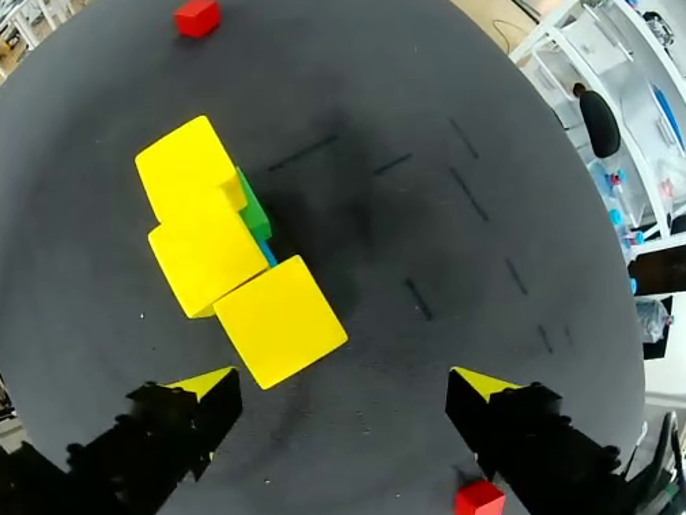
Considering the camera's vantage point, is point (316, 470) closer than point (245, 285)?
No

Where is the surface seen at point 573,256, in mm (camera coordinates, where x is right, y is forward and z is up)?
(230, 220, 4)

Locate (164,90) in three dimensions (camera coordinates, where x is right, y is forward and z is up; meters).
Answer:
(-0.147, 0.172, 0.138)

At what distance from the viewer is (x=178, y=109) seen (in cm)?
17.3

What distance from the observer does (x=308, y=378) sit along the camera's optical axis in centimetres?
16.2

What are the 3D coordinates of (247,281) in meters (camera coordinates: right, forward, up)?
(-0.028, 0.081, -0.007)

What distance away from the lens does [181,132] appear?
0.082 metres

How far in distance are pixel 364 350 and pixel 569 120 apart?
1.513 meters

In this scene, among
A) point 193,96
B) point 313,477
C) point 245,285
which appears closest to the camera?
point 245,285

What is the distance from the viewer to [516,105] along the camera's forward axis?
9.32 inches

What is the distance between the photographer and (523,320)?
0.644ft

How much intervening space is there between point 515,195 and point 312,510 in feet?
0.978

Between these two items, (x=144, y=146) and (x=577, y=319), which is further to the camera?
(x=577, y=319)

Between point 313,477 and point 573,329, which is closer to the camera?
point 313,477

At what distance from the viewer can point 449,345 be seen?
0.181 m

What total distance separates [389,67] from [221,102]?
0.473ft

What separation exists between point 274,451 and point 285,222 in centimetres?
14.7

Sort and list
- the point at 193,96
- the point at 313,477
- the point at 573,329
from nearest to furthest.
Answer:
the point at 313,477
the point at 193,96
the point at 573,329

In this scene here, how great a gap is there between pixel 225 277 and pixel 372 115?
0.174 metres

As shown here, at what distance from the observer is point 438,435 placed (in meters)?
0.170

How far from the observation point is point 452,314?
0.607 ft

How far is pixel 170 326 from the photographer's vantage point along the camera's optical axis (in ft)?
0.496

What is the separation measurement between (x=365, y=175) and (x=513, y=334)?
6.56 inches
